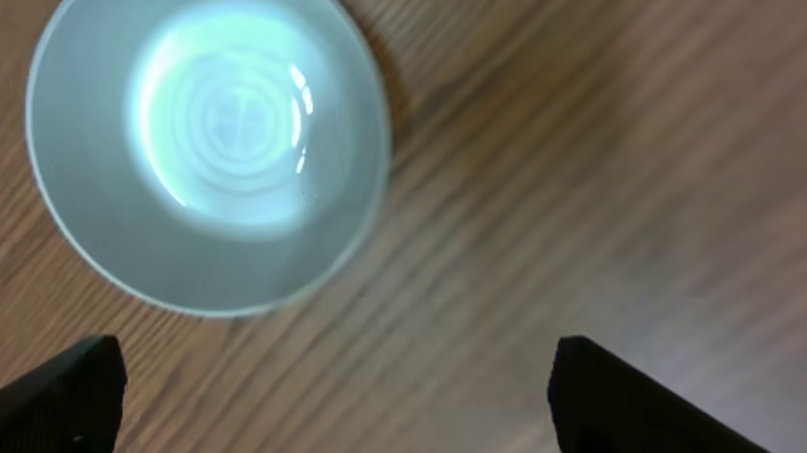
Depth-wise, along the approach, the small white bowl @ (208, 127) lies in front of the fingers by 5 inches.
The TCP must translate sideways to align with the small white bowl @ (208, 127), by 2 inches to the left.
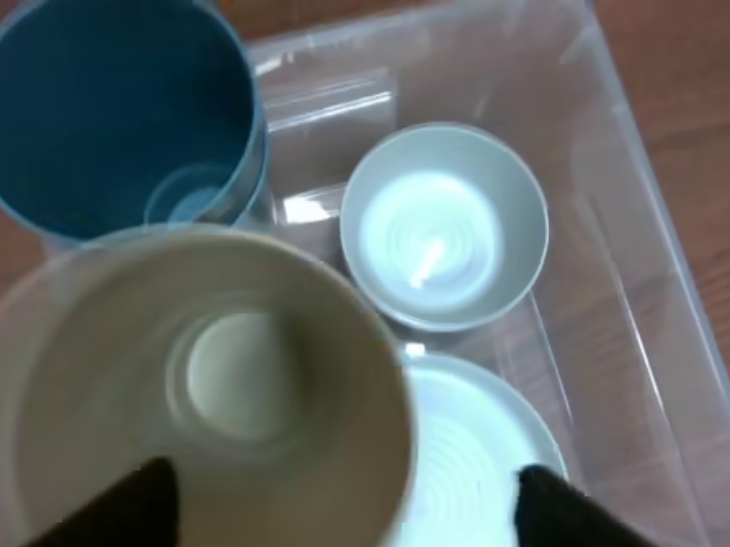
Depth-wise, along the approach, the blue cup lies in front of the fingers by 6 inches.
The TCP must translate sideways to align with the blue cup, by 4 inches to the left.
